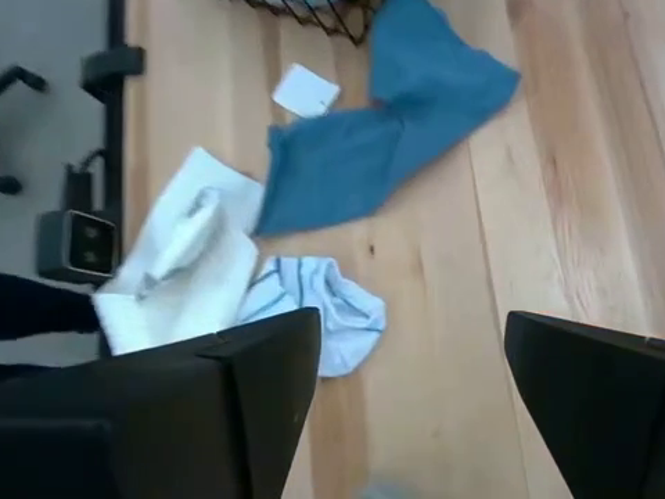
The estimated depth of the surface at column 603, row 132 from the camera is 28.7 cm.
The range from the camera to the surface at column 365, row 254 is 31.5 cm.
With the surface at column 582, row 318 set to zero depth, the surface at column 333, row 72 sits at 8.5 cm.
The surface at column 341, row 451 lies at roughly 29.1 cm from the camera.
Judging by eye, the surface at column 520, row 280 is 28.3 cm from the camera.
The distance separating the surface at column 172, row 36 and the surface at column 582, row 318 is roughly 39.6 cm.
